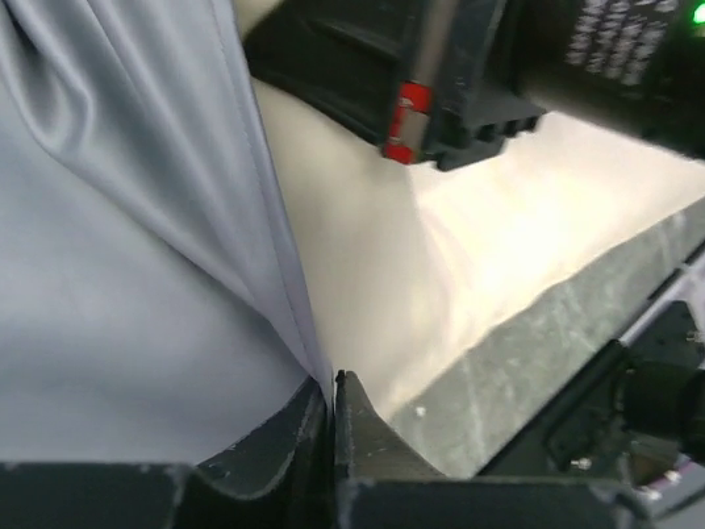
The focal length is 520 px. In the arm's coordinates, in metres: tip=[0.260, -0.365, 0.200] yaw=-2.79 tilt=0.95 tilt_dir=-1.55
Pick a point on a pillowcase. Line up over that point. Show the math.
Pillowcase: at (96, 263)
Spot straight below the gripper: (261, 357)
Gap right in the picture ≈ -0.066 m
Gap up in the picture ≈ 0.038 m
Picture right, in the arm's axes = (cos(yaw), sin(yaw)) = (cos(-2.79), sin(-2.79)) = (-0.939, -0.344)
Picture up, in the arm's axes = (-sin(yaw), cos(yaw)) = (0.344, -0.939)
Move = gap right * picture right + gap up * picture up = -0.066 * (-0.939, -0.344) + 0.038 * (0.344, -0.939) = (0.075, -0.013) m
New position = tip + move = (0.260, -0.365) + (0.075, -0.013) = (0.335, -0.378) m
Length of the move = sqrt(0.075^2 + (-0.013)^2) = 0.076 m
Already lined up (within 0.02 m)? 0.076 >= 0.02, so no
